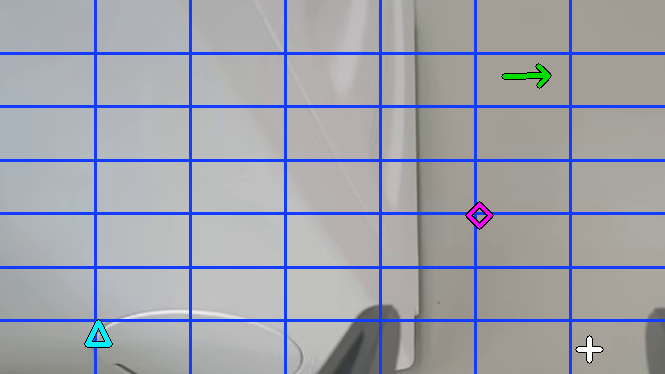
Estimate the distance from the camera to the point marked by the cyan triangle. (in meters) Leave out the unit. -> 0.355
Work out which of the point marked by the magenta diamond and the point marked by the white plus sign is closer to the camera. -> point marked by the white plus sign
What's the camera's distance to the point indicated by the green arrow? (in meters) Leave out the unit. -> 0.507
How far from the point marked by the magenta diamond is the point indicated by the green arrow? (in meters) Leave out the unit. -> 0.150
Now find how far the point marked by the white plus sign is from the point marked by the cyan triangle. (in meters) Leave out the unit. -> 0.267
